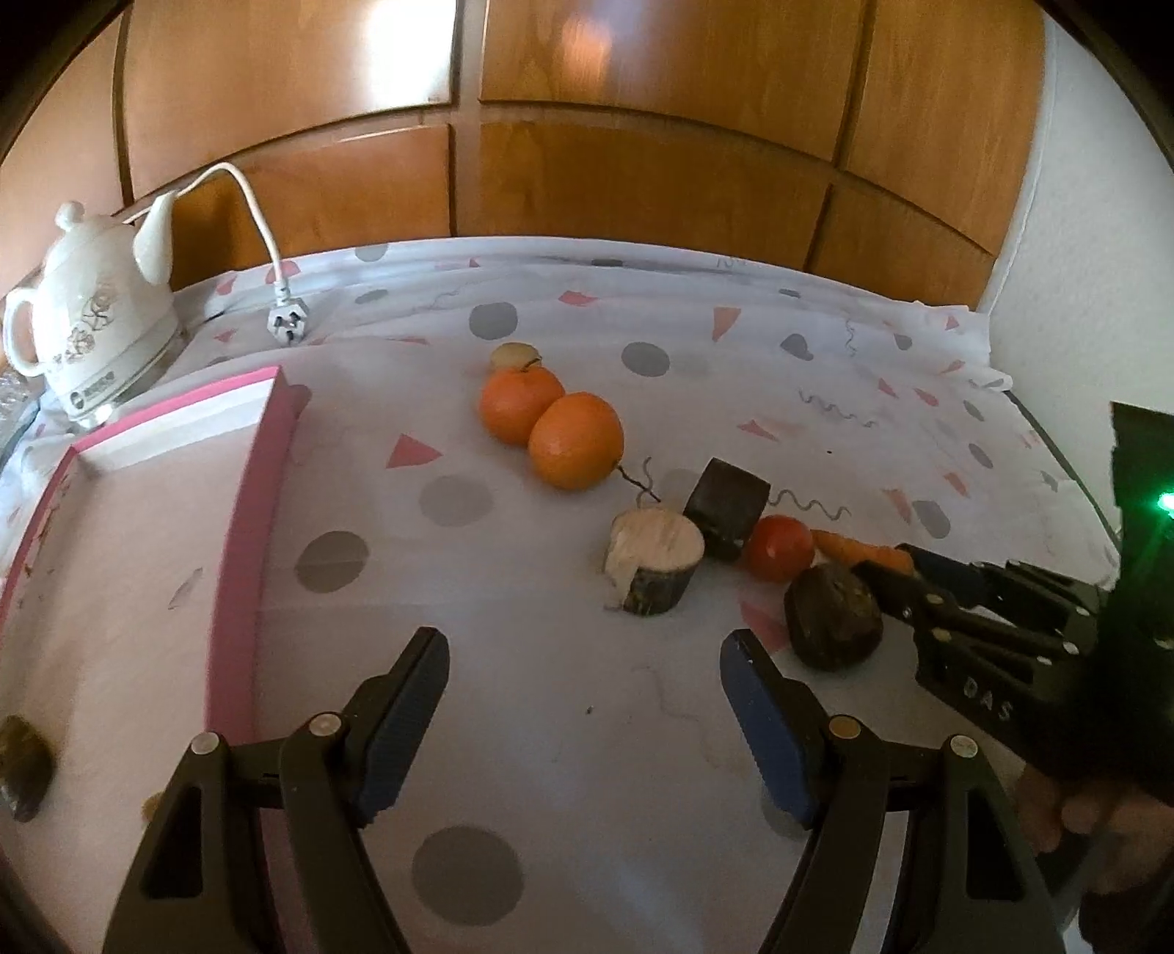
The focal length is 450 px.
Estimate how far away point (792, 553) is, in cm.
15.8
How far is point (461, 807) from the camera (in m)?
0.104
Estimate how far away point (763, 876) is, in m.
0.094
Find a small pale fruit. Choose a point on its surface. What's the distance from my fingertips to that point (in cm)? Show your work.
Where the fingertips would meet: at (582, 629), depth: about 13.1 cm
Small pale fruit: at (515, 352), depth: about 22.8 cm
Forward = object depth - fingertip depth = 22.8 - 13.1 = 9.7 cm
Right of the fingertips: about -3.6 cm
Down from the fingertips: about -11.9 cm
Straight-line distance = sqrt(forward^2 + right^2 + down^2) = sqrt(9.7^2 + (-3.6)^2 + (-11.9)^2) = 15.8 cm
